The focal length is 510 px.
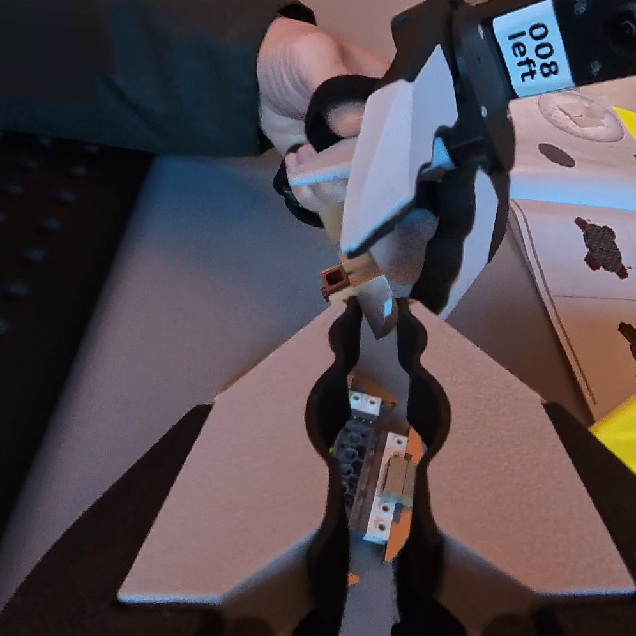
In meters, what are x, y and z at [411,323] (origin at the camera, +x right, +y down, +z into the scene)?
(0.023, 0.002, 0.119)

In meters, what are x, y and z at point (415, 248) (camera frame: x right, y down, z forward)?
(0.043, -0.028, 0.214)

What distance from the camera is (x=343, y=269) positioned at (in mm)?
147

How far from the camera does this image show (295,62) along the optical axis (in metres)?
0.255

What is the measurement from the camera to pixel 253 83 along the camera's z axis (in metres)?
0.285

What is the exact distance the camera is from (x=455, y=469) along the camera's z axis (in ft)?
0.255

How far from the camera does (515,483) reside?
0.074 m

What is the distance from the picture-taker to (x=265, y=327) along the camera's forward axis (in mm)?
277

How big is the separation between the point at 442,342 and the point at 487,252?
0.110m

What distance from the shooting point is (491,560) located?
6.3 centimetres

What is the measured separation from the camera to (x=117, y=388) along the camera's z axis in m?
0.246

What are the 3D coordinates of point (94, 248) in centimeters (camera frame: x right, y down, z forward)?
(-10.7, -3.3, 27.9)

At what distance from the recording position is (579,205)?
38.9 centimetres
